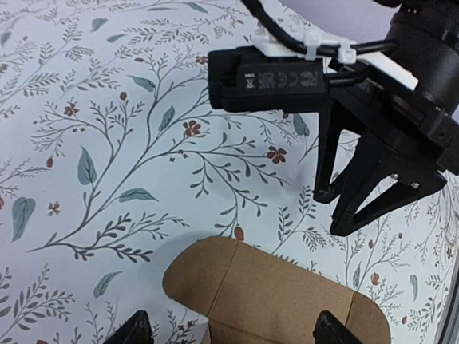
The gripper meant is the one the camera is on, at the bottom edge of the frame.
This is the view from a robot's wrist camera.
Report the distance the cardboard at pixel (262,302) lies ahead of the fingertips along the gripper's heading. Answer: 2.4 inches
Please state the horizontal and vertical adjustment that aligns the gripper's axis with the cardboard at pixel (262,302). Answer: right: 0.8 inches, down: 2.2 inches
